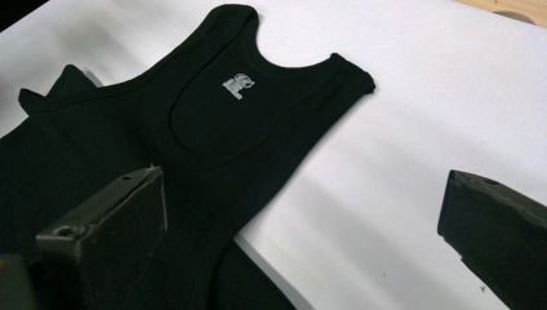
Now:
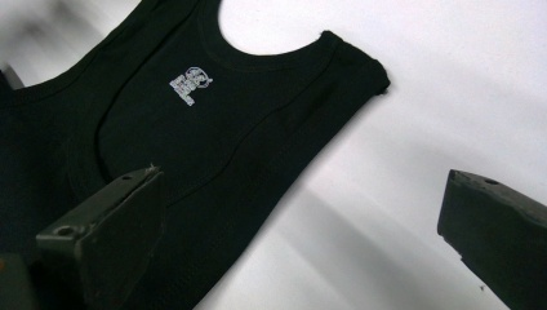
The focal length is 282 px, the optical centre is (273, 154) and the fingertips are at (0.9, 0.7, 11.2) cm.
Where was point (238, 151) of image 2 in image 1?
[275, 128]
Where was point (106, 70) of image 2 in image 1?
[173, 74]
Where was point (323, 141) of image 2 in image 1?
[331, 122]
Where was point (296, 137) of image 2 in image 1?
[314, 120]
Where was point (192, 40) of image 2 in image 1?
[238, 55]
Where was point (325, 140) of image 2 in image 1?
[333, 121]
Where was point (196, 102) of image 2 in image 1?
[243, 97]
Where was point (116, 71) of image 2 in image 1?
[182, 75]
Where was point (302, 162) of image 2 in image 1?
[317, 136]
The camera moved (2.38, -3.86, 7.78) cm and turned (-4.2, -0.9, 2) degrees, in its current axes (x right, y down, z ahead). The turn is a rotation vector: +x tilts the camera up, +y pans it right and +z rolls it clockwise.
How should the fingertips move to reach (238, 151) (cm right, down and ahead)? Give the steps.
Match in image 1: (275, 128)
Lens distortion: small
Corrected for the turn = (275, 128) rotated by (4.2, 0.9, -2) degrees = (278, 107)
Parallax in y = 107 − 151 = -44 px
Pixels from centre = 107 − 154 = -47 px
Depth = (focal length × move down − pixels from centre × move ahead) / parallax = (282 × (-3.86) − (-47) × 7.78) / (-44) = (-1088.52 − (-365.66)) / (-44) = -722.86 / (-44) = 16.4 cm
Right of the camera = (x − centre x) × depth / focal length = (238 − 273) × 16.4 / 282 = -2.0 cm
Down from the camera = (y − centre y) × depth / focal length = (151 − 154) × 16.4 / 282 = -0.2 cm
Offset = (right, down, depth) − fingertips = (-2.0, -0.2, 16.4) − (0.9, 0.7, 11.2) = (-2.9, -0.9, 5.2) cm
Is that point where the fingertips would close? no
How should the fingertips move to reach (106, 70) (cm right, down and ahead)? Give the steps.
Match in image 1: (173, 74)
Lens distortion: small
Corrected for the turn = (173, 74) rotated by (4.2, 0.9, -2) degrees = (173, 55)
Parallax in x = 173 − 106 = 67 px
Pixels from centre = 173 − 273 = -100 px
Depth = (focal length × move right − pixels from centre × move ahead) / parallax = (282 × 2.38 − (-100) × 7.78) / 67 = (671.16 − (-778)) / 67 = 1449.16 / 67 = 21.6 cm
Right of the camera = (x − centre x) × depth / focal length = (106 − 273) × 21.6 / 282 = -12.8 cm
Down from the camera = (y − centre y) × depth / focal length = (70 − 154) × 21.6 / 282 = -6.4 cm
Offset = (right, down, depth) − fingertips = (-12.8, -6.4, 21.6) − (0.9, 0.7, 11.2) = (-13.7, -7.1, 10.4) cm
Is that point where the fingertips would close? no
